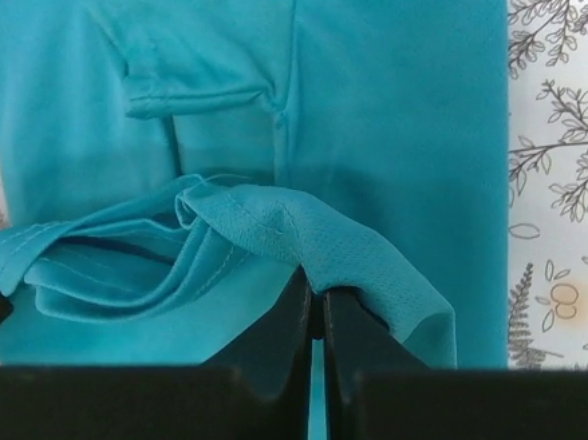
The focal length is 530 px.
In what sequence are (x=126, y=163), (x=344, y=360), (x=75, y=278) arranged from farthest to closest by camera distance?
(x=126, y=163) → (x=75, y=278) → (x=344, y=360)

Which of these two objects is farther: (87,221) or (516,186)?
(87,221)

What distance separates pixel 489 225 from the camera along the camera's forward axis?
0.180 meters

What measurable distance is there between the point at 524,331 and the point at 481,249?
0.037m

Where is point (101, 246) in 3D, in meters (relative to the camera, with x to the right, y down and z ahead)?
(-0.075, 0.010, 0.210)

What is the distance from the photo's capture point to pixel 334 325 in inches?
3.84

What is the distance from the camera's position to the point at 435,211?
0.184 meters

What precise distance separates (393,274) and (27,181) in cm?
18.9

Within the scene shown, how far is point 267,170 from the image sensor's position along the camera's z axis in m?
0.204

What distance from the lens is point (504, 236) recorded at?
18.0cm

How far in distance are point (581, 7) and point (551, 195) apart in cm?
6.1

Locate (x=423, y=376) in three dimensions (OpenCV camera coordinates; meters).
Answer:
(0.008, 0.010, 0.033)

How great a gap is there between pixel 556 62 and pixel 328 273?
0.104 meters

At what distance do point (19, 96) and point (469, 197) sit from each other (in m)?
0.196

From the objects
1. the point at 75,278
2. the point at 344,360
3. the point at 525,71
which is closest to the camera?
the point at 344,360

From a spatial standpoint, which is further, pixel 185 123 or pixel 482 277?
pixel 185 123

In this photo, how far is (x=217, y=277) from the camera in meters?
0.181

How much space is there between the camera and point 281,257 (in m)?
0.153

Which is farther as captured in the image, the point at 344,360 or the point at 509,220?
the point at 509,220

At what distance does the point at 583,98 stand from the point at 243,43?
11.6cm

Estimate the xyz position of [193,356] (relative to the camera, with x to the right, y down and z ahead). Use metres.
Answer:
(-0.040, 0.054, 0.213)

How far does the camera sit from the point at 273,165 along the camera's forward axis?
0.201m

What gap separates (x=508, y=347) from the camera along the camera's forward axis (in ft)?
0.632
